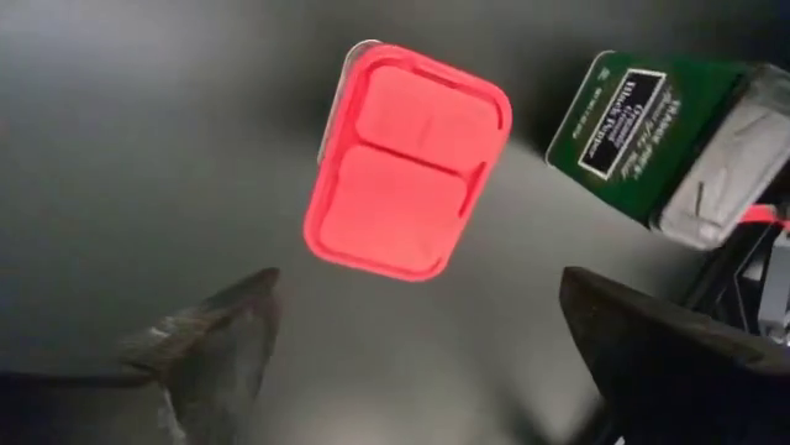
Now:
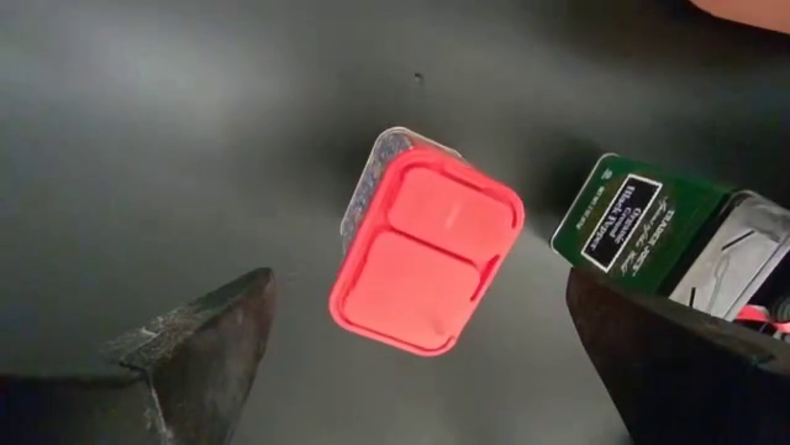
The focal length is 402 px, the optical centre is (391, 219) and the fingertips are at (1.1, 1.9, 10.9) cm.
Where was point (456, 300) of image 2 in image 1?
[442, 217]
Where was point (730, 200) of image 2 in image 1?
[744, 79]
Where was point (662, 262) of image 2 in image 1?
[666, 160]
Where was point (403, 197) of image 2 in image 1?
[370, 102]
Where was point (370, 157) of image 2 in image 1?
[341, 79]
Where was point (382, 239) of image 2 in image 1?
[352, 154]
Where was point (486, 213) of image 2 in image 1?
[466, 113]
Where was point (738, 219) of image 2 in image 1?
[754, 99]
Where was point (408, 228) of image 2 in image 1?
[380, 140]
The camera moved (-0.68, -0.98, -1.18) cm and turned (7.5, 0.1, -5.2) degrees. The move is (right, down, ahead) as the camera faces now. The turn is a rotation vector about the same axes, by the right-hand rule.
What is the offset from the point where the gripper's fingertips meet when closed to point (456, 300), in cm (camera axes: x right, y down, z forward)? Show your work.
Match in image 1: (442, 217)
Lens distortion: small
Corrected for the turn = (442, 217) rotated by (-7.5, -0.1, 5.2) degrees = (439, 274)
Parallax in y = 274 - 300 = -26 px
Pixels from centre = 274 - 219 = 55 px
Depth = (focal length * move down - pixels from centre * move ahead) / parallax = (402 * (-0.98) - 55 * (-1.18)) / (-26) = (-393.96 - (-64.9)) / (-26) = -329.06 / (-26) = 12.7 cm
Right of the camera = (x - centre x) * depth / focal length = (456 - 391) * 12.7 / 402 = 2.1 cm
Down from the camera = (y - centre y) * depth / focal length = (300 - 219) * 12.7 / 402 = 2.6 cm
Offset = (right, down, depth) - fingertips = (2.1, 2.6, 12.7) - (1.1, 1.9, 10.9) = (1.0, 0.7, 1.8) cm
Would closing now pinch that exact spot? maybe
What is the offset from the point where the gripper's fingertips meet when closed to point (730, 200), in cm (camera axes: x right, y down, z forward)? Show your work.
Match in image 1: (744, 79)
Lens distortion: small
Corrected for the turn = (744, 79) rotated by (-7.5, -0.1, 5.2) degrees = (741, 167)
Parallax in y = 167 - 200 = -33 px
Pixels from centre = 167 - 219 = -52 px
Depth = (focal length * move down - pixels from centre * move ahead) / parallax = (402 * (-0.98) - (-52) * (-1.18)) / (-33) = (-393.96 - 61.36) / (-33) = -455.32 / (-33) = 13.8 cm
Right of the camera: about 11.8 cm
Down from the camera: about -0.6 cm
Offset = (right, down, depth) - fingertips = (11.8, -0.6, 13.8) - (1.1, 1.9, 10.9) = (10.7, -2.5, 2.9) cm
Would closing now pinch that exact spot? no
